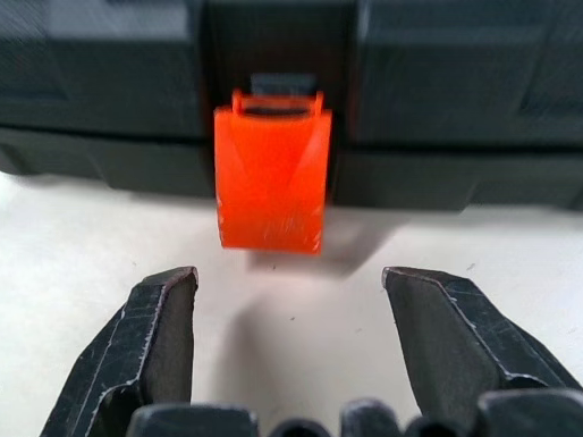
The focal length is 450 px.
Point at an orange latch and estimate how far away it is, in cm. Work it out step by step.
Pixel: (272, 170)
Edge pixels: (265, 251), (274, 96)
Apparent size = sqrt((274 - 265)**2 + (251 - 96)**2) = 155 px
Real size ~ 3.5 cm
Depth = focal length * real size / apparent size = 450 * 3.5 / 155 = 10.2 cm
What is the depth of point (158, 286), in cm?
8.4
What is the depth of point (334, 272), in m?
0.13
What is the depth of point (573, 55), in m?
0.09
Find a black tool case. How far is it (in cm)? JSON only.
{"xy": [357, 80], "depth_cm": 9.4}
